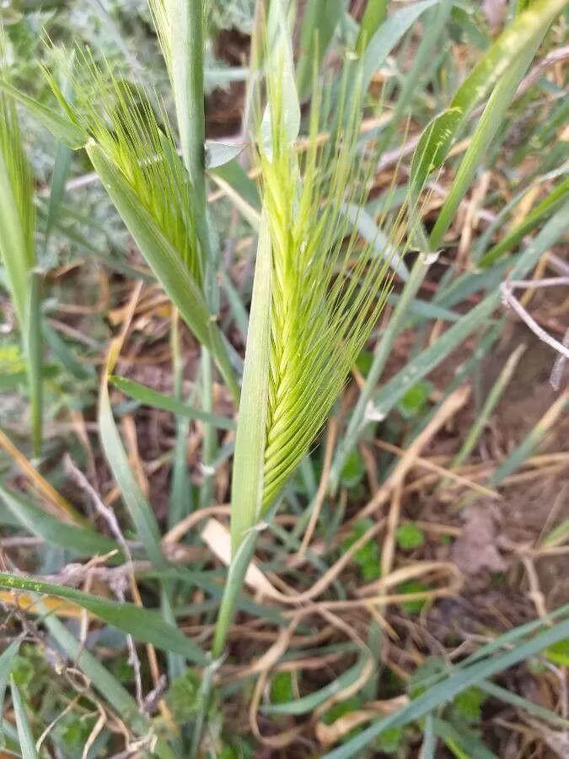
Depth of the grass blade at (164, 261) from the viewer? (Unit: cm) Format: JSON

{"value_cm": 21.3}

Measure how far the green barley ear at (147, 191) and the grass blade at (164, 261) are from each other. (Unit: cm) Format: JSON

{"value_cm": 1.9}

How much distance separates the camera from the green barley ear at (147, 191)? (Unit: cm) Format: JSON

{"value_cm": 20.2}

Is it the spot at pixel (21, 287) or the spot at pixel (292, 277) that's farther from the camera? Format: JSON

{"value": "spot at pixel (21, 287)"}

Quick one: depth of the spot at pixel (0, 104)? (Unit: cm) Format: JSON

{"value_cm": 23.7}

